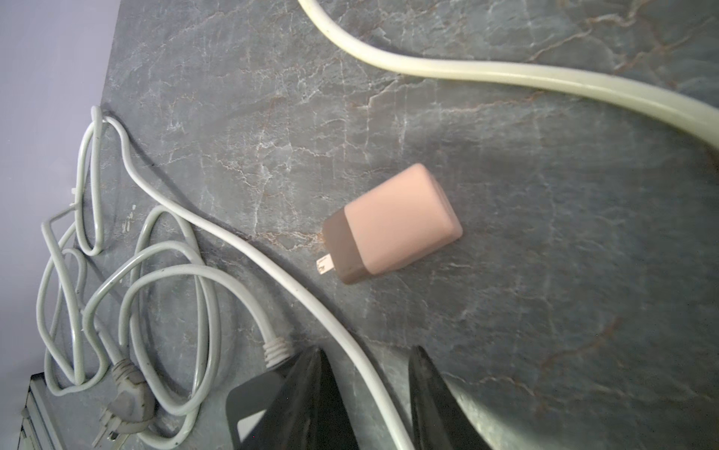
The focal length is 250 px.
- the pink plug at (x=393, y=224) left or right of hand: Right
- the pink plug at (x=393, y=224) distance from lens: 9cm
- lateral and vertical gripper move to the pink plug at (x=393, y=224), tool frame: 1cm right; 5cm up
